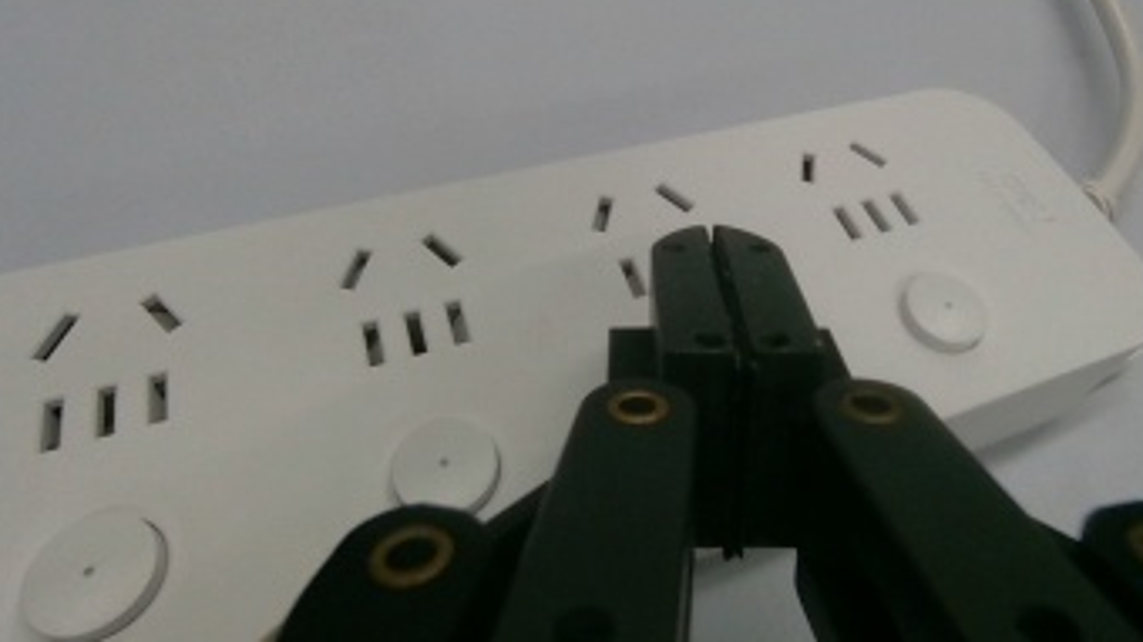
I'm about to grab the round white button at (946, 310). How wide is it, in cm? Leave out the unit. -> 1.5
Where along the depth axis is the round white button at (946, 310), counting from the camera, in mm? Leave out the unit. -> 123
